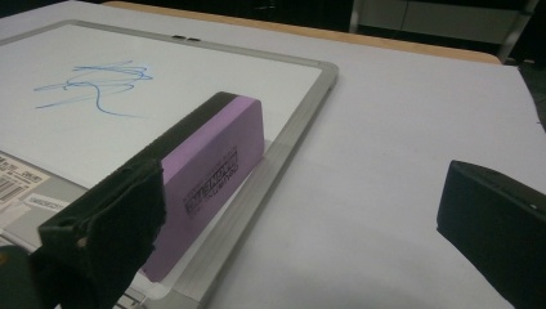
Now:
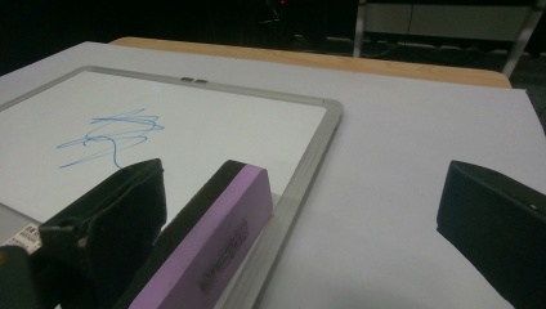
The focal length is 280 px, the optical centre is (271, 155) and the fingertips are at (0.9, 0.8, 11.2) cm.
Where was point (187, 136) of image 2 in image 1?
[176, 86]
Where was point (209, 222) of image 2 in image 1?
[198, 139]
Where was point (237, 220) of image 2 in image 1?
[228, 146]
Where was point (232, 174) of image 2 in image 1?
[224, 102]
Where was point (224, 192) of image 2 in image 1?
[216, 116]
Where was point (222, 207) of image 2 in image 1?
[213, 128]
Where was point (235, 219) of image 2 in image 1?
[225, 143]
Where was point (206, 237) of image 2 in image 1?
[195, 152]
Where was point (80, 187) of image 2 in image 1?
[58, 126]
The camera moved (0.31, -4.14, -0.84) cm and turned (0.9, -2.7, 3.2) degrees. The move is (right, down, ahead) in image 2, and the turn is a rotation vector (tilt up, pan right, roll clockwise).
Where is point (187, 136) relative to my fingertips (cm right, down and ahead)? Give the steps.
In image 1: (176, 86)
Lens distortion: small
Without the rotation = (176, 86) rotated by (-0.9, 2.7, -3.2) degrees = (187, 97)
Parallax in y = 97 - 136 = -39 px
Pixels from centre = 97 - 155 = -58 px
Depth = (focal length * move down - pixels from centre * move ahead) / parallax = (280 * (-4.14) - (-58) * (-0.84)) / (-39) = (-1159.2 - 48.72) / (-39) = -1207.92 / (-39) = 31.0 cm
Right of the camera = (x - centre x) * depth / focal length = (187 - 271) * 31.0 / 280 = -9.3 cm
Down from the camera = (y - centre y) * depth / focal length = (136 - 155) * 31.0 / 280 = -2.1 cm
Offset = (right, down, depth) - fingertips = (-9.3, -2.1, 31.0) - (0.9, 0.8, 11.2) = (-10.2, -2.9, 19.8) cm
Is that point where the fingertips would close? no
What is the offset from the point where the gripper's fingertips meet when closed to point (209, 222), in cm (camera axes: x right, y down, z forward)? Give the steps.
In image 1: (198, 139)
Lens distortion: small
Without the rotation = (198, 139) rotated by (-0.9, 2.7, -3.2) degrees = (211, 147)
Parallax in y = 147 - 222 = -75 px
Pixels from centre = 147 - 155 = -8 px
Depth = (focal length * move down - pixels from centre * move ahead) / parallax = (280 * (-4.14) - (-8) * (-0.84)) / (-75) = (-1159.2 - 6.72) / (-75) = -1165.92 / (-75) = 15.5 cm
Right of the camera = (x - centre x) * depth / focal length = (209 - 271) * 15.5 / 280 = -3.4 cm
Down from the camera = (y - centre y) * depth / focal length = (222 - 155) * 15.5 / 280 = 3.7 cm
Offset = (right, down, depth) - fingertips = (-3.4, 3.7, 15.5) - (0.9, 0.8, 11.2) = (-4.3, 2.9, 4.3) cm
Is that point where the fingertips would close? no
